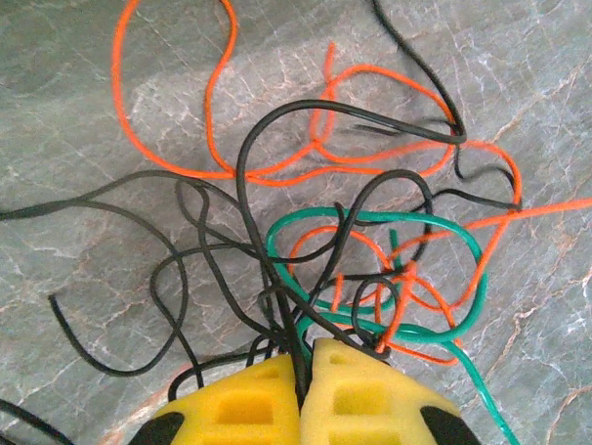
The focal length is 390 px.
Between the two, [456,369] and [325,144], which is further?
[456,369]

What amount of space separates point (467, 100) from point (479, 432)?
0.16 meters

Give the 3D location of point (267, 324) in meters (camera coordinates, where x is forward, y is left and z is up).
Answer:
(0.146, 0.011, -0.039)

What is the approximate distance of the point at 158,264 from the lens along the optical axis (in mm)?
131

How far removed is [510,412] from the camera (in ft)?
0.64

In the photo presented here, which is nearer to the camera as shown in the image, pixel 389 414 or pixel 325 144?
pixel 389 414

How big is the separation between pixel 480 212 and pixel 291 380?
13.4 centimetres

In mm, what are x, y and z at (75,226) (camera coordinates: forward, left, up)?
(122, 70, -1)

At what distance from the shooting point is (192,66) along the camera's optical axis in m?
0.13

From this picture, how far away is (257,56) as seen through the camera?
133mm

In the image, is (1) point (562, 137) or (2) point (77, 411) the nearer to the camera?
(2) point (77, 411)

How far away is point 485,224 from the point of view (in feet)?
0.57

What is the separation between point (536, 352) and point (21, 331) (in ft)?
0.74

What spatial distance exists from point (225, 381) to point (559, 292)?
19.2 centimetres

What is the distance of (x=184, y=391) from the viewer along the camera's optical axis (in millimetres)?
139

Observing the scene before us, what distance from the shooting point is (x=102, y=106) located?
120mm

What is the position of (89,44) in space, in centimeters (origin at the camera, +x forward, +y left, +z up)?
(11.7, 6.3, 5.4)

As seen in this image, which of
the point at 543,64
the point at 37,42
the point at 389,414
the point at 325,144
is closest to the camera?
the point at 389,414

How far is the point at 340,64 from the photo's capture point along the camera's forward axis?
143mm

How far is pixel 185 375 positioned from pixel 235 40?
119 mm

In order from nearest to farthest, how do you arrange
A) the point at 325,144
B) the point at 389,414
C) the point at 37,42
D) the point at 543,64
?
1. the point at 389,414
2. the point at 37,42
3. the point at 325,144
4. the point at 543,64

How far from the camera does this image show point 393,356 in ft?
0.55

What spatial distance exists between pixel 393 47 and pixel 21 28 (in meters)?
0.12
